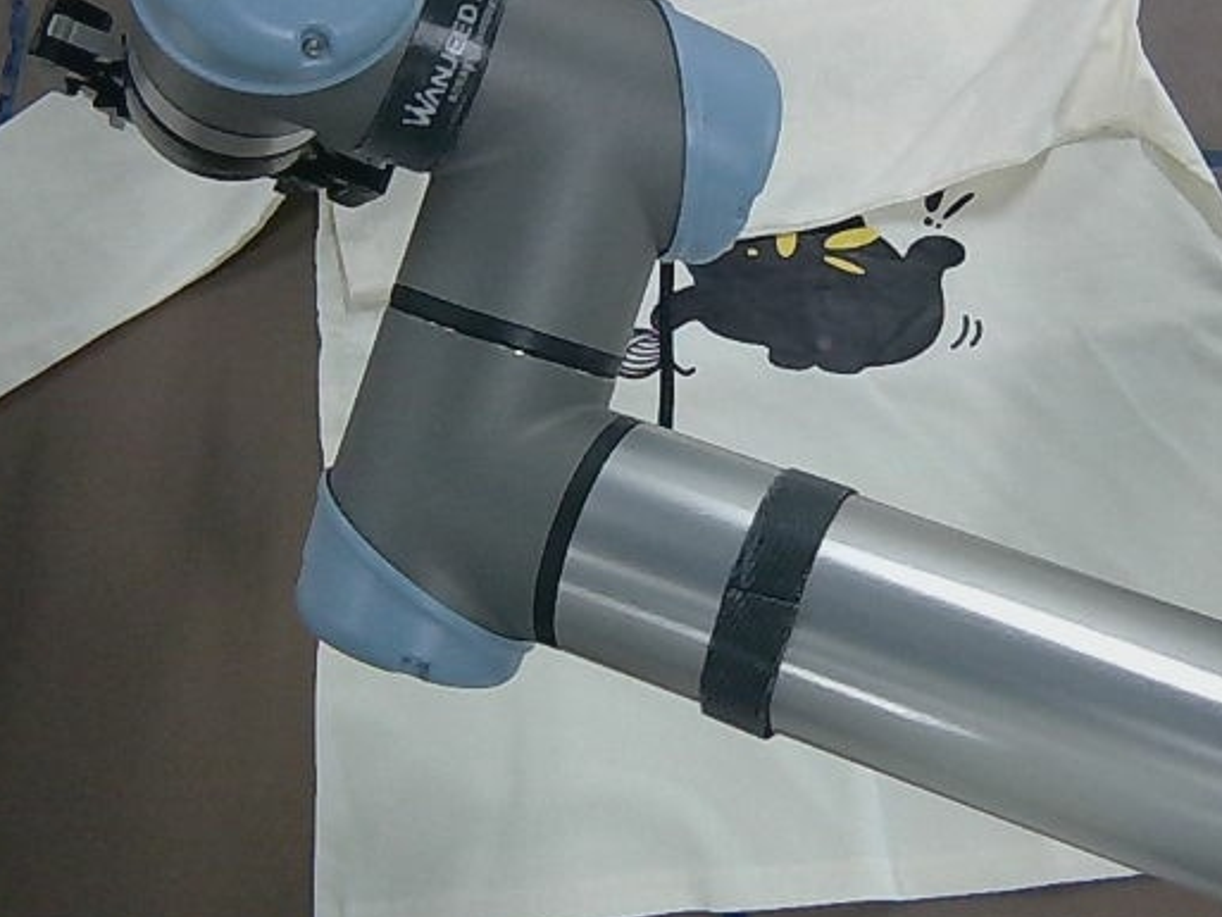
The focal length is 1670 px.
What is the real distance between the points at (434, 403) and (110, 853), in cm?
40.6
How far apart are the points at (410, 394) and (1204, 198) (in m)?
0.525
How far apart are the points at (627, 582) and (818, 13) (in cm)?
52.4
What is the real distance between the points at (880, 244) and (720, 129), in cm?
39.1
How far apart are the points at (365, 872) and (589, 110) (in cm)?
43.4
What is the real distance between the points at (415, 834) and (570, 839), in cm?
7.2
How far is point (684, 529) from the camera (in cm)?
47.6
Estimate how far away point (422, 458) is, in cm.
49.1
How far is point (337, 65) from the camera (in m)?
0.451
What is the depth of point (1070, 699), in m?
0.450
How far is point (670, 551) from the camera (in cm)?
47.1
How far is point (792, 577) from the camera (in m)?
0.468
